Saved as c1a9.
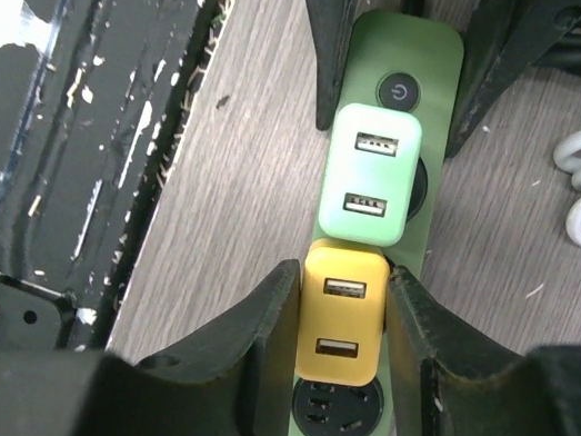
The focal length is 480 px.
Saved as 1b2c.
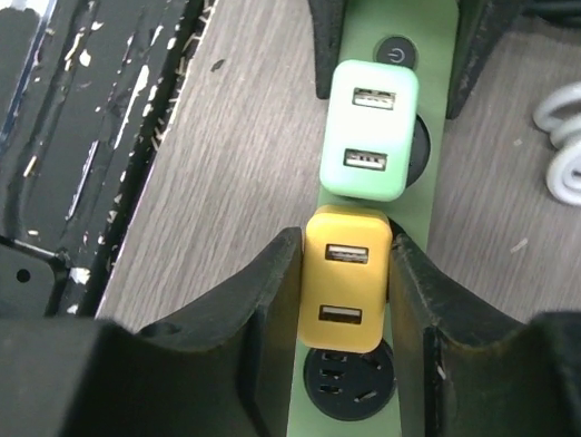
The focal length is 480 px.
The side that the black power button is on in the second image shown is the right.
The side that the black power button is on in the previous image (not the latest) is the right.
